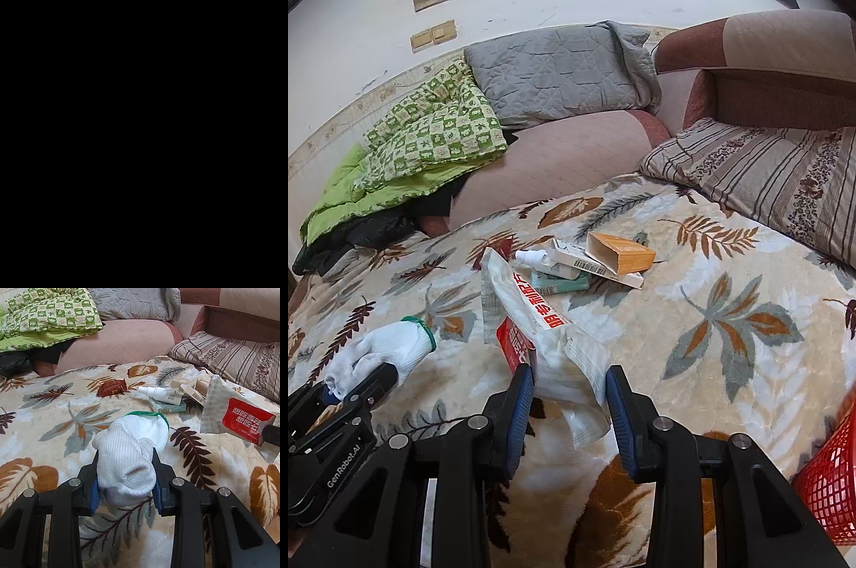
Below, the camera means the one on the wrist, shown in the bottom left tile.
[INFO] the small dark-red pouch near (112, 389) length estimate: 3.0 inches.
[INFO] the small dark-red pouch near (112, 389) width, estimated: 1.6 inches.
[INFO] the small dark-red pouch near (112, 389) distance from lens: 15.1 inches.
